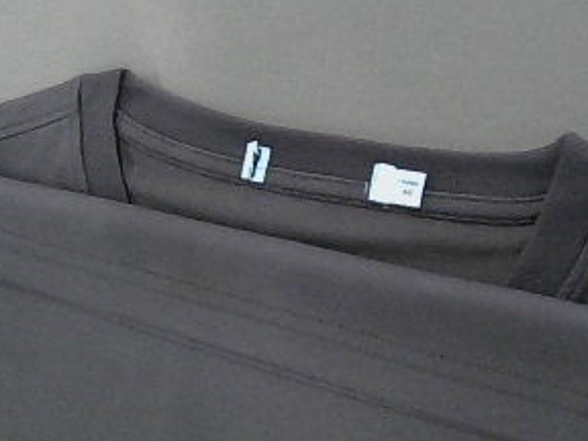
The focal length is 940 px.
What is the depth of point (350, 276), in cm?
32.5
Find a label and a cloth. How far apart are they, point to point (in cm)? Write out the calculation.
Label: at (397, 184), depth ≈ 32.4 cm
Cloth: at (141, 429), depth ≈ 35.5 cm
Gap across the image ≈ 13.0 cm
Depth gap = 35.5 − 32.4 = 3.1 cm
Straight-line distance = √(gap across the image² + depth gap²) = √(13.0² + 3.1²) = 13.4 cm
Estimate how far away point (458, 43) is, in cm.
31.7
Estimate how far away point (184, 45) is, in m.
0.351
